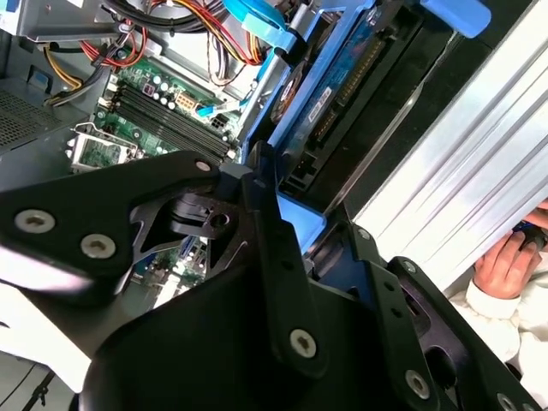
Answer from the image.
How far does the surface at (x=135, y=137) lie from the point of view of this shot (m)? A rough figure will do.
0.40 m
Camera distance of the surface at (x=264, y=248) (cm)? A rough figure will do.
8 cm
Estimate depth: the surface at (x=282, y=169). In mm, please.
142 mm
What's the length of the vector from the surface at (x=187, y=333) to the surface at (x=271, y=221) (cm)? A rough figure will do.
4 cm
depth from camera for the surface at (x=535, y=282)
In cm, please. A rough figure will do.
67 cm
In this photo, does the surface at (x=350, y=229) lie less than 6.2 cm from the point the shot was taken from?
No
